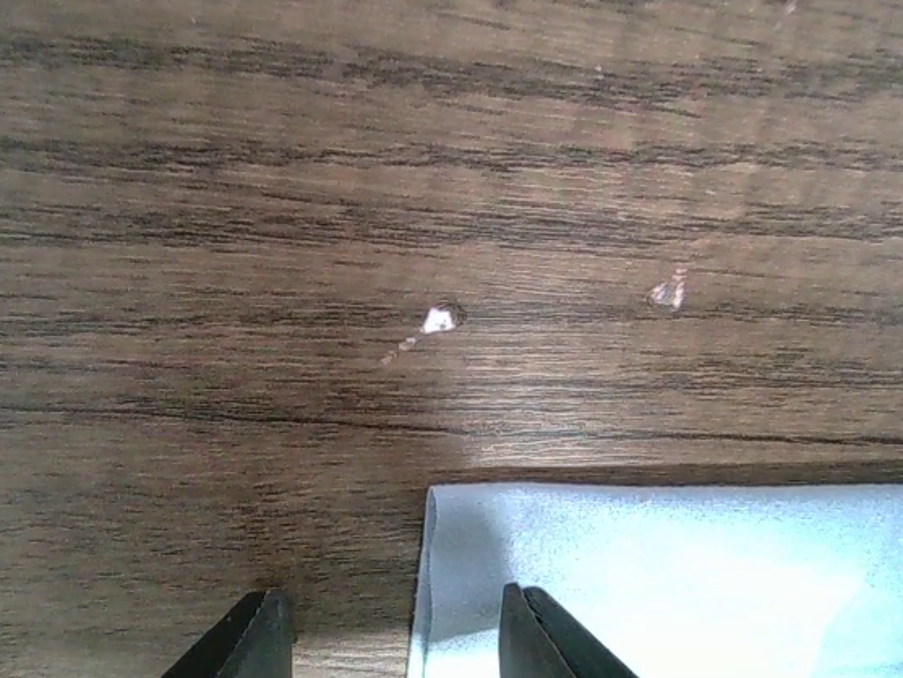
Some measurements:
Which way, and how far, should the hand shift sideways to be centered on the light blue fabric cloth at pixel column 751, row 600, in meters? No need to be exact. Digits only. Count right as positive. +0.06
